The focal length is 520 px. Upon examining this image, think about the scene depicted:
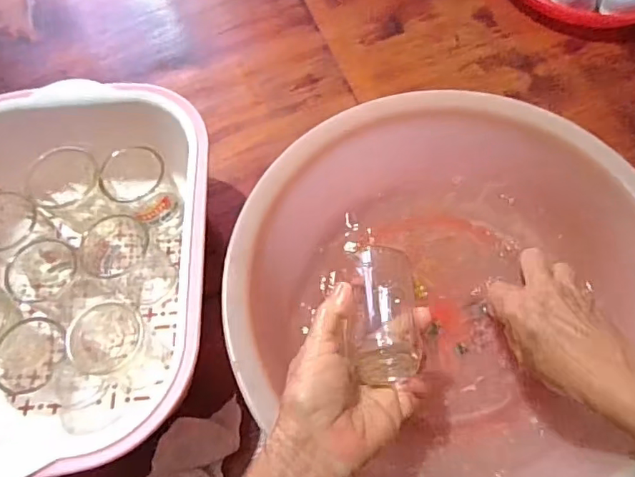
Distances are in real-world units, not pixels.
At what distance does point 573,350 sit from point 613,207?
0.484 ft

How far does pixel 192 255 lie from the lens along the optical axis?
15.00 inches

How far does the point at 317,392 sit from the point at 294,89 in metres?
0.388

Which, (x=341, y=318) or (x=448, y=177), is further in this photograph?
(x=448, y=177)

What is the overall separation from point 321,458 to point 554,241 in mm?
299

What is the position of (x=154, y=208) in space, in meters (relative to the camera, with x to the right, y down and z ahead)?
(-0.141, -0.026, 0.458)

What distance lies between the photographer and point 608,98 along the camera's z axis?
1.804ft

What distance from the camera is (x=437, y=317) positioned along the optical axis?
18.06 inches

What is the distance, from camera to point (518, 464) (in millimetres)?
380

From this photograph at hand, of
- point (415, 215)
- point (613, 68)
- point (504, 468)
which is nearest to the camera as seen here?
point (504, 468)

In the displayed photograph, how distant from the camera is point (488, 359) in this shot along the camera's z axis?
437mm

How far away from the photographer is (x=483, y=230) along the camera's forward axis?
19.10 inches

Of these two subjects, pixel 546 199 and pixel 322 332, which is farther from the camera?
pixel 546 199

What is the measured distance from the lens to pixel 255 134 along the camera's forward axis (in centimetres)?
56.6

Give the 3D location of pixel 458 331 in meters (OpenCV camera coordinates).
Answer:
(0.124, 0.080, 0.450)

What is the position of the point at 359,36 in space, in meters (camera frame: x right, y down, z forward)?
(0.052, -0.242, 0.616)

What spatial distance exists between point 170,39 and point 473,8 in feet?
1.227

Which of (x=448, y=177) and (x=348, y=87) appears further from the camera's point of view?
(x=348, y=87)

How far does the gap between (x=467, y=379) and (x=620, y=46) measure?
42.4cm

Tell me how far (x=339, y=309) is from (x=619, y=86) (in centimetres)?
43.9

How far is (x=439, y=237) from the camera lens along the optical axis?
494mm

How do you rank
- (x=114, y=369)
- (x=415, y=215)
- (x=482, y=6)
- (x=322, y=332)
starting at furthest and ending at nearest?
(x=482, y=6), (x=415, y=215), (x=114, y=369), (x=322, y=332)

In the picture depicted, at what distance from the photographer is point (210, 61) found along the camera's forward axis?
61.8cm
